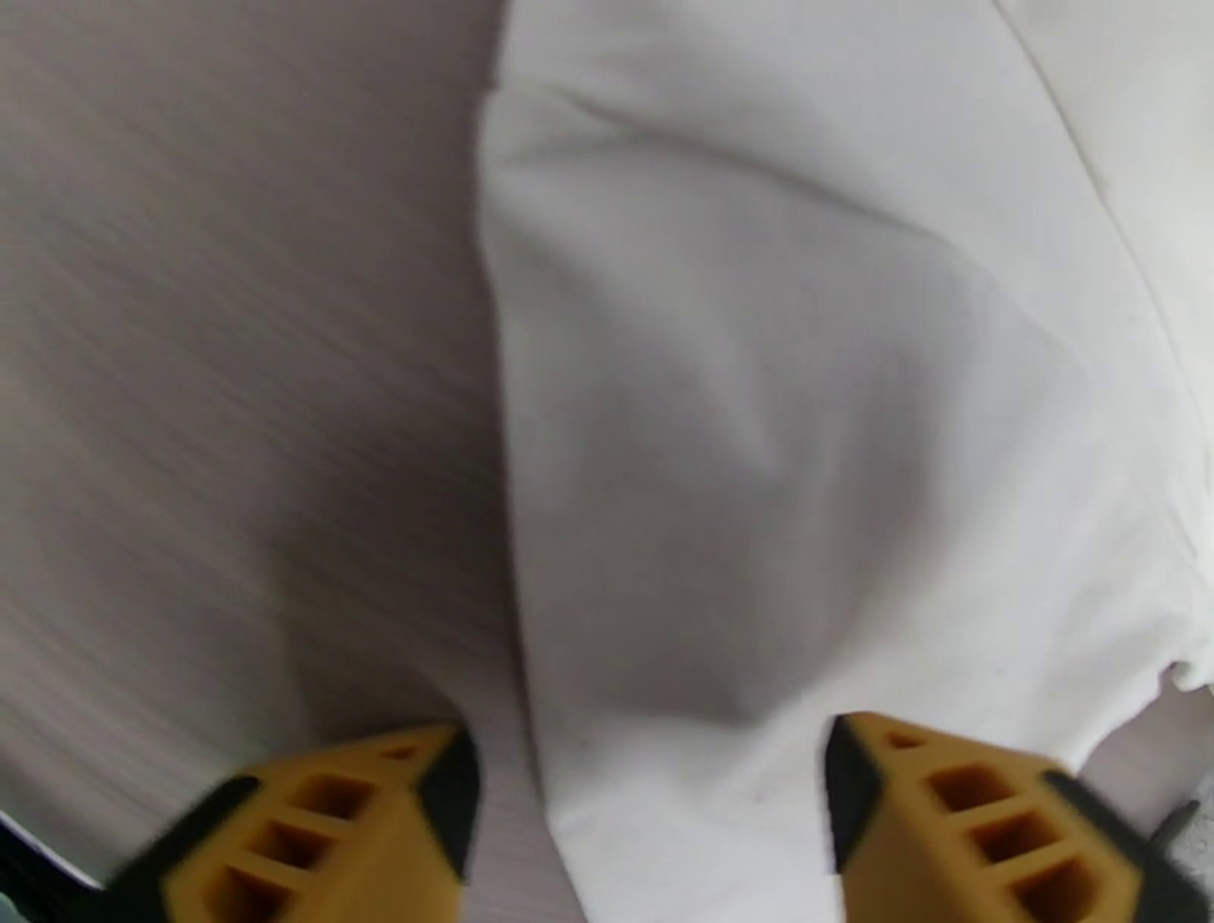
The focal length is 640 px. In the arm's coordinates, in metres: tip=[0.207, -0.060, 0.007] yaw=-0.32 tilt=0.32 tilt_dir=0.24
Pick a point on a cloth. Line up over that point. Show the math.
Cloth: pixel (853, 290)
Going straight down, the gripper lands at: (634, 750)
Offset right in the picture ≈ 0.030 m
Offset up in the picture ≈ 0.070 m
Picture right, in the arm's axes = (cos(yaw), sin(yaw)) = (cos(-0.32), sin(-0.32)) = (0.949, -0.315)
Picture up, in the arm's axes = (-sin(yaw), cos(yaw)) = (0.315, 0.949)
Move = offset right × picture right + offset up × picture up = 0.030 × (0.949, -0.315) + 0.070 × (0.315, 0.949) = (0.051, 0.057) m
New position = tip + move = (0.207, -0.060) + (0.051, 0.057) = (0.258, -0.003) m
Distance to move = √(0.051² + 0.057²) = 0.076 m
Lined up already (within 0.02 m)? 0.076 ≥ 0.02, so no
